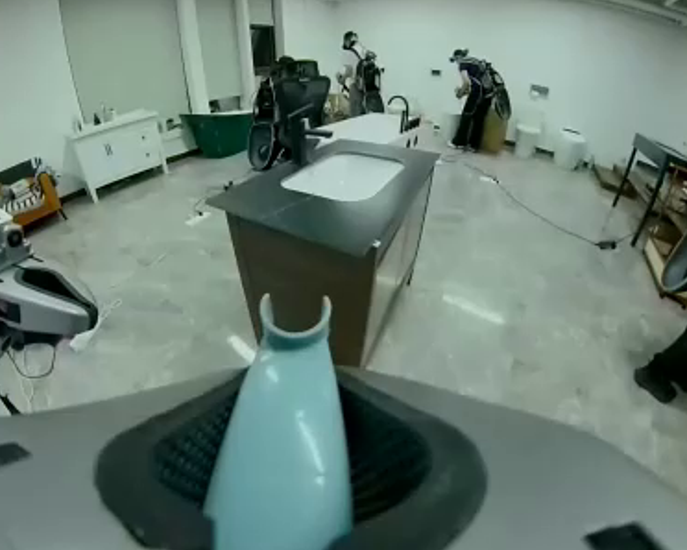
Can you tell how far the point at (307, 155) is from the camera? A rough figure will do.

Looks like 3ft.

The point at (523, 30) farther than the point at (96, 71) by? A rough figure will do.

That's about 3ft.

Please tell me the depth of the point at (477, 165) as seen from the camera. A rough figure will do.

11ft or so.

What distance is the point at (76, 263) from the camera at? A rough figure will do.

Somewhere near 5ft.

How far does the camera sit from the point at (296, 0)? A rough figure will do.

11ft from the camera.

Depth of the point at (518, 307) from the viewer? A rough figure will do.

Around 5ft.

